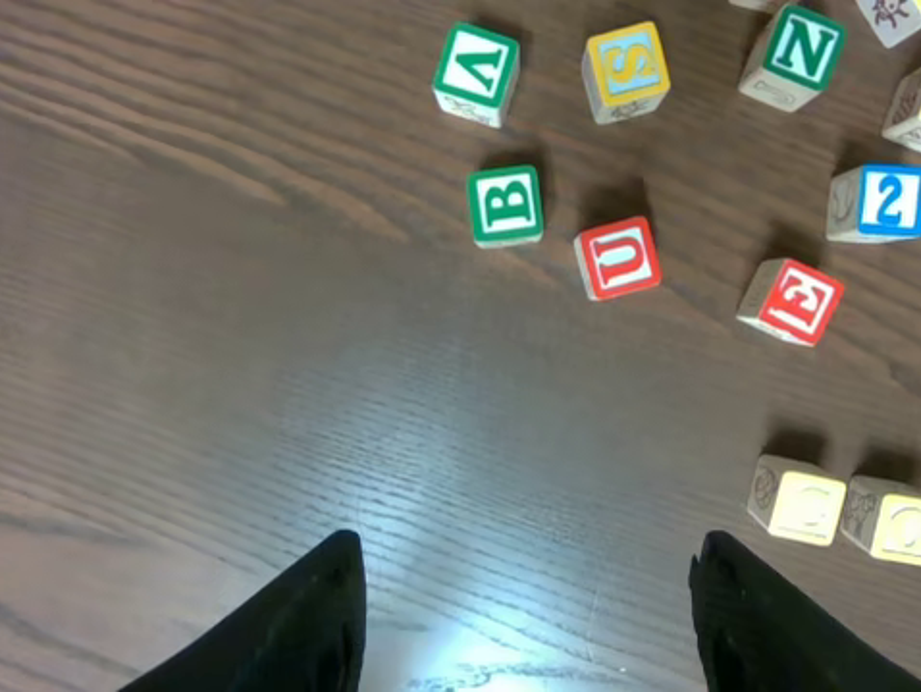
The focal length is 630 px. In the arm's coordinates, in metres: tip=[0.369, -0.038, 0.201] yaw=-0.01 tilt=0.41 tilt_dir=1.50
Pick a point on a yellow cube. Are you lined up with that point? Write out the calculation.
Yellow cube: at (796, 500)
Going straight down, the gripper lands at: (511, 394)
Offset right in the picture ≈ 0.127 m
Offset up in the picture ≈ -0.043 m
Picture right, in the arm's axes = (cos(yaw), sin(yaw)) = (cos(-0.01), sin(-0.01)) = (1.000, -0.010)
Picture up, in the arm's axes = (-sin(yaw), cos(yaw)) = (0.010, 1.000)
Move = offset right × picture right + offset up × picture up = 0.127 × (1.000, -0.010) + (-0.043) × (0.010, 1.000) = (0.127, -0.044) m
New position = tip + move = (0.369, -0.038) + (0.127, -0.044) = (0.496, -0.082) m
Length of the move = √(0.127² + (-0.044)²) = 0.134 m
Lined up (within 0.02 m)? 0.134 ≥ 0.02, so no
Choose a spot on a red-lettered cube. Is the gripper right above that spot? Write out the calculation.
Red-lettered cube: at (792, 297)
Going straight down, the gripper lands at: (511, 394)
Offset right in the picture ≈ 0.122 m
Offset up in the picture ≈ 0.047 m
Picture right, in the arm's axes = (cos(yaw), sin(yaw)) = (cos(-0.01), sin(-0.01)) = (1.000, -0.010)
Picture up, in the arm's axes = (-sin(yaw), cos(yaw)) = (0.010, 1.000)
Move = offset right × picture right + offset up × picture up = 0.122 × (1.000, -0.010) + 0.047 × (0.010, 1.000) = (0.122, 0.046) m
New position = tip + move = (0.369, -0.038) + (0.122, 0.046) = (0.491, 0.008) m
Length of the move = √(0.122² + 0.046²) = 0.130 m
Lined up (within 0.02 m)? 0.130 ≥ 0.02, so no
